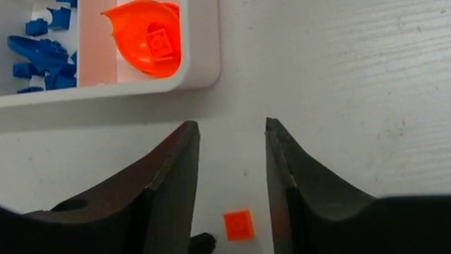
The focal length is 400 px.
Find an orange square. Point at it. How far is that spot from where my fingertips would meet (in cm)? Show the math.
Where the fingertips would meet: at (231, 128), depth: about 14.9 cm
Orange square: at (240, 229), depth: about 23.6 cm
Forward = object depth - fingertip depth = 23.6 - 14.9 = 8.7 cm
Right of the fingertips: about 0.2 cm
Down from the fingertips: about 7.2 cm
Straight-line distance = sqrt(forward^2 + right^2 + down^2) = sqrt(8.7^2 + 0.2^2 + 7.2^2) = 11.3 cm
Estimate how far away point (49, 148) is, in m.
0.304
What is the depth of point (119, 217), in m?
0.062
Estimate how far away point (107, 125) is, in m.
0.286
